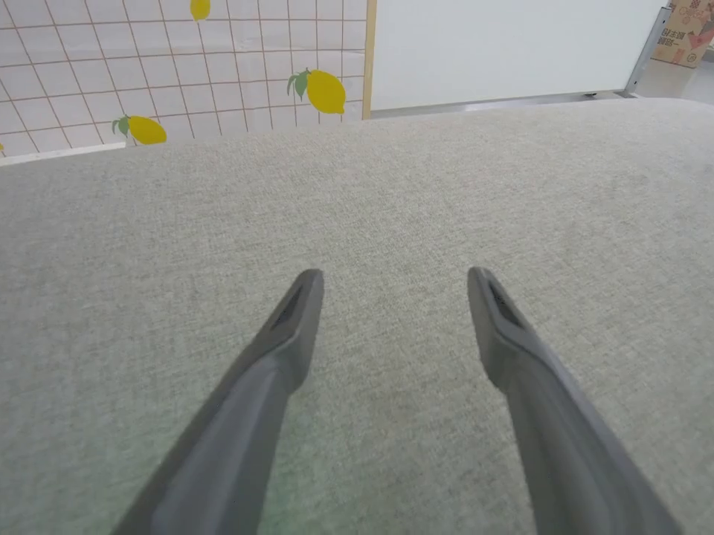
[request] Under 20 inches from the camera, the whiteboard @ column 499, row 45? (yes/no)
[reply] no
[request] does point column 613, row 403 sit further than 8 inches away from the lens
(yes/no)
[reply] no
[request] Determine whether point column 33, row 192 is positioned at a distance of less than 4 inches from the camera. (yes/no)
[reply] no
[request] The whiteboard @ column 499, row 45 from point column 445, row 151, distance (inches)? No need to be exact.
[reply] 40 inches
